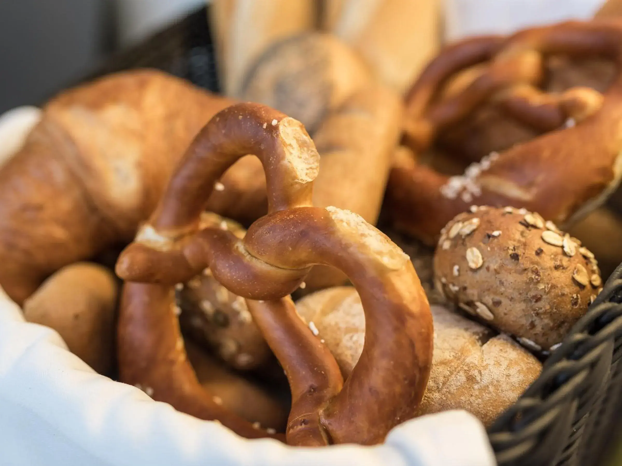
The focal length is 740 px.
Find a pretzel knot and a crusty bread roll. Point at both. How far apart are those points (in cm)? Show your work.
Pretzel knot: at (270, 287), depth ≈ 26.5 cm
Crusty bread roll: at (454, 359), depth ≈ 27.7 cm
Gap in the image plane ≈ 7.4 cm
Depth gap = 27.7 - 26.5 = 1.2 cm
Total distance = √(gap in the image plane² + depth gap²) = √(7.4² + 1.2²) = 7.5 cm
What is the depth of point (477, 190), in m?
0.345
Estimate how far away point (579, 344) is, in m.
0.235
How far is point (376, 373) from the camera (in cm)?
24.2
